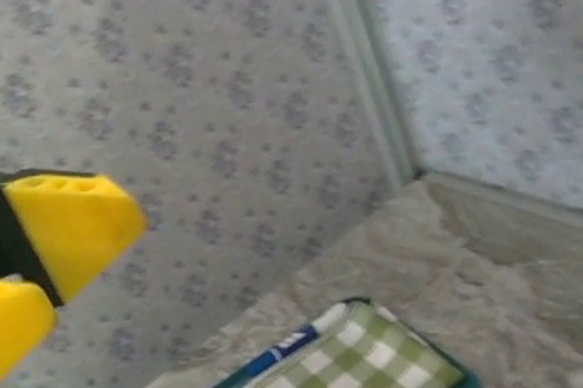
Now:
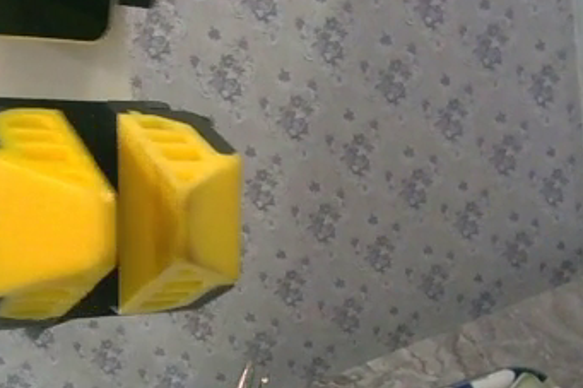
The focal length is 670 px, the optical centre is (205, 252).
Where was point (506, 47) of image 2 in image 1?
[271, 14]
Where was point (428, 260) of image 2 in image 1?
[253, 222]
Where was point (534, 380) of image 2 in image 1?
[363, 306]
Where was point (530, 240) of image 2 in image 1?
[336, 181]
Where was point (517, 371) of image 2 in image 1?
[347, 302]
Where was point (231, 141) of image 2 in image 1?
[39, 155]
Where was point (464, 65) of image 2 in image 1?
[238, 38]
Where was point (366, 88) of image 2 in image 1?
[155, 77]
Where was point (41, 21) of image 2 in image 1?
moved
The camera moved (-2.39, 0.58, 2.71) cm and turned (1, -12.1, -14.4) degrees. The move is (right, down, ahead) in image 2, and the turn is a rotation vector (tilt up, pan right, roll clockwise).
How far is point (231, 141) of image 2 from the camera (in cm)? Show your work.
Same point in image 1: (39, 155)
Lens distortion: small
Corrected for the turn = (39, 155) rotated by (-1, 12.1, 14.4) degrees = (209, 149)
Disparity in x = 209 − 231 = -22 px
Pixels from centre = 209 − 205 = 4 px
Depth = (focal length × move right − pixels from centre × move ahead) ÷ disparity = (670 × (-2.39) − 4 × 2.71) ÷ (-22) = (-1601.3 − 10.84) ÷ (-22) = -1612.14 ÷ (-22) = 73.3 cm
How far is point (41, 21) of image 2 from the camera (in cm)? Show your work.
Same point in image 1: it moved, so can't triangulate
Depth ≈ 19.8 cm
